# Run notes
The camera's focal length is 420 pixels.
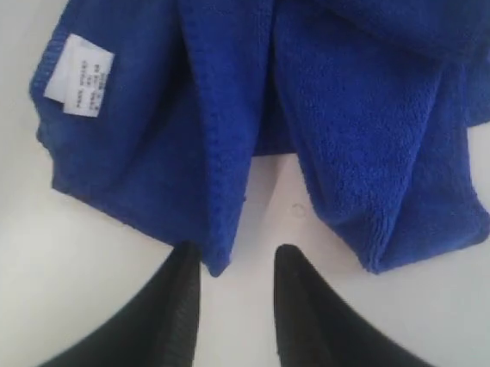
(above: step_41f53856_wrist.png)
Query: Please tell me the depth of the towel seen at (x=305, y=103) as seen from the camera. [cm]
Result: Approximately 15.6cm.
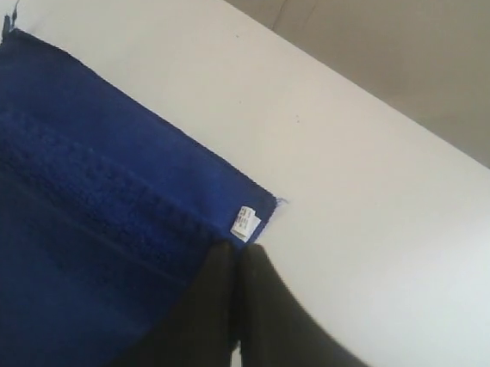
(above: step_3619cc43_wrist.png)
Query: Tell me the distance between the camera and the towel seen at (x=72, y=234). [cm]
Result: About 31.4cm.
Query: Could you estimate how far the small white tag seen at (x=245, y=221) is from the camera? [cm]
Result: About 36.7cm.
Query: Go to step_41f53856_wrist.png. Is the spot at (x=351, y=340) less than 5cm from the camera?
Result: nope
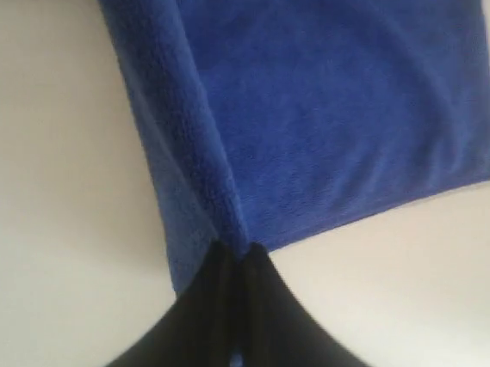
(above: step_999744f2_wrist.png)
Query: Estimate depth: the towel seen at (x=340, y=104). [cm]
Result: Close to 24.6cm.
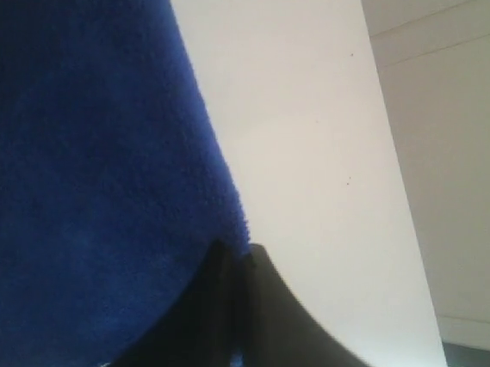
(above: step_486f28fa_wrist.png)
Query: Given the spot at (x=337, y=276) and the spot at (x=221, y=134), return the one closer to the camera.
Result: Should be the spot at (x=221, y=134).
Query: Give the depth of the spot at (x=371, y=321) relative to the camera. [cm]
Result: Close to 38.3cm.
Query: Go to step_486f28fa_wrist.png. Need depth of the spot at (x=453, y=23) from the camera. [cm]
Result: Roughly 68.7cm from the viewpoint.
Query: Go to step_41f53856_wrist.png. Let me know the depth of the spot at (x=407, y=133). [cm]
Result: Somewhere near 15.3cm.
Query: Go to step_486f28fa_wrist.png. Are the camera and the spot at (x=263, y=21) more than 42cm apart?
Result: nope
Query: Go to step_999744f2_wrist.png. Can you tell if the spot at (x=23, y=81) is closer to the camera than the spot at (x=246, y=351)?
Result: nope
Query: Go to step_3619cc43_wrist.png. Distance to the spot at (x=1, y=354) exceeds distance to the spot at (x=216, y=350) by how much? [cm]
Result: I'd say 20.0cm.
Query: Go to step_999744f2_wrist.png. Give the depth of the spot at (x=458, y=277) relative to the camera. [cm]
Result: About 30.3cm.
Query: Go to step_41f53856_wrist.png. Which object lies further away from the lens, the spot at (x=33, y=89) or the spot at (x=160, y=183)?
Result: Looks like the spot at (x=160, y=183).
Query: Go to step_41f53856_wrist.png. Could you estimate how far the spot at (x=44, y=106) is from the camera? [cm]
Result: It's about 15.4cm away.
